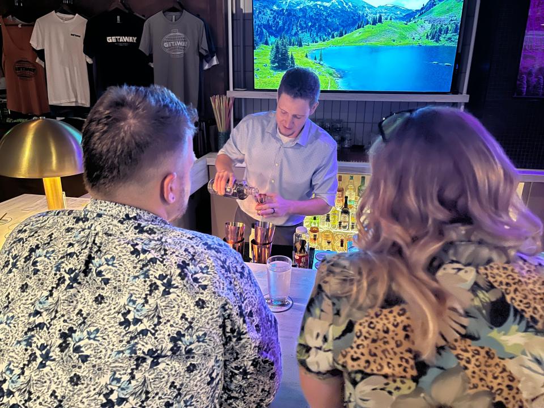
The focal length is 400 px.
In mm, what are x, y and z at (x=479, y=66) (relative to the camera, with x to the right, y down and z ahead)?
(1666, -1110, 3240)

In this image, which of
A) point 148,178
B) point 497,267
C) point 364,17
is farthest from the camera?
point 364,17

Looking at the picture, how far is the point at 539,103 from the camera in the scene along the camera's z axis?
3.11 m

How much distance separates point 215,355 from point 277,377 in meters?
0.24

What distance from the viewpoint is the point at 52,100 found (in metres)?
3.91

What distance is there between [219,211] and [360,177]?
4.16 ft

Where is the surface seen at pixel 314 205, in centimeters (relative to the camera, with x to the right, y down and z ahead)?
(23, 1, 223)

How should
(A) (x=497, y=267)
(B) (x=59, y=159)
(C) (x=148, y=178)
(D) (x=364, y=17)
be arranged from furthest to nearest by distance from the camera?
(D) (x=364, y=17), (B) (x=59, y=159), (C) (x=148, y=178), (A) (x=497, y=267)

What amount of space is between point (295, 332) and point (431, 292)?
0.63m

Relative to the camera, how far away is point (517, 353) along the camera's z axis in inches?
28.7

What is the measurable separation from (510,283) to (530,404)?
235 mm

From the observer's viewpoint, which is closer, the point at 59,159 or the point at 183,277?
the point at 183,277

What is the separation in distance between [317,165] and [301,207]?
0.32m

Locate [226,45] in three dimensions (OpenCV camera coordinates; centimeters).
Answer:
(-42, -144, 367)

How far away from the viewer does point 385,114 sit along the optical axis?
3.61m

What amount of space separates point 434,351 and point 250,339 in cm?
39

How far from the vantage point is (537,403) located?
2.45 ft

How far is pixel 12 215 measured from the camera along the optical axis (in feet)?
7.70

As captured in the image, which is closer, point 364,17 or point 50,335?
point 50,335

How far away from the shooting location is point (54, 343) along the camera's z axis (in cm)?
78

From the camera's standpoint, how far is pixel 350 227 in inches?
127

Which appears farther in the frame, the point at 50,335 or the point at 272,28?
the point at 272,28

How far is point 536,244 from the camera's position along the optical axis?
0.80 metres
